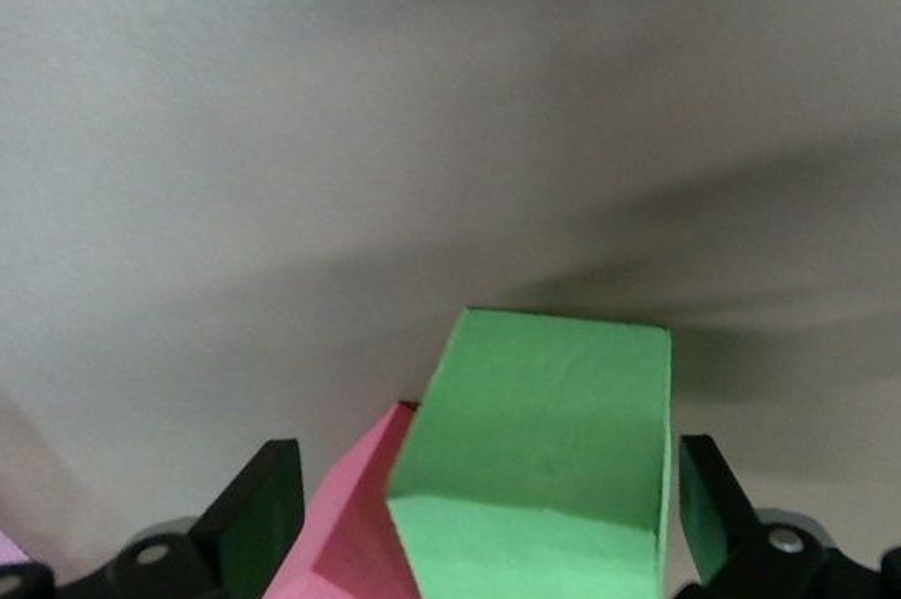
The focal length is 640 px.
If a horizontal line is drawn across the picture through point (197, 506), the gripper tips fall above it.
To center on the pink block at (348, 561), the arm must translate left.
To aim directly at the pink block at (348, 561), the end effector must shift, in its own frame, down.
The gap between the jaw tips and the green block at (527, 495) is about 3 cm.
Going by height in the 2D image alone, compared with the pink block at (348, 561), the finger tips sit higher.
